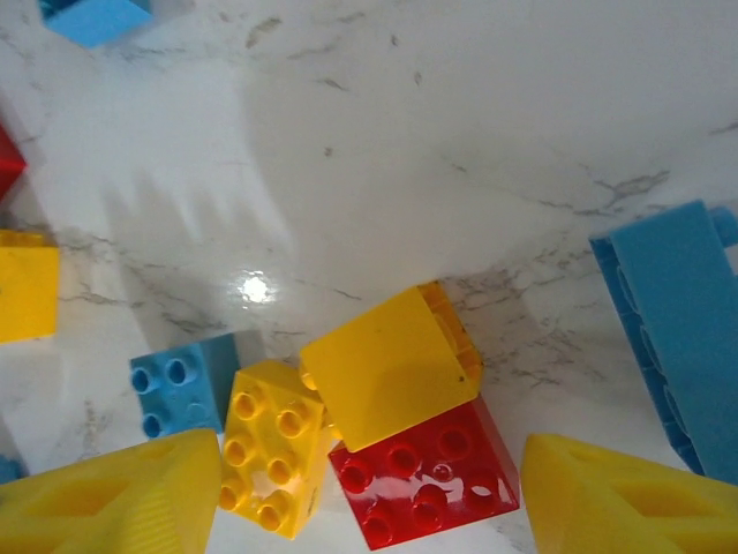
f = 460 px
left or right from the jaws to the blue brick at x=90, y=23	Left
the red lego at x=442, y=476 horizontal side vs hand	Right
shift to point the jaws at the blue lego at x=664, y=264	Right by 63 millimeters; up by 34 millimeters
end effector to the red lego at x=442, y=476 axial	22 millimeters
TCP to the blue lego at x=664, y=264 along tool axis	20 millimeters
range to the blue brick at x=90, y=23	161 millimeters
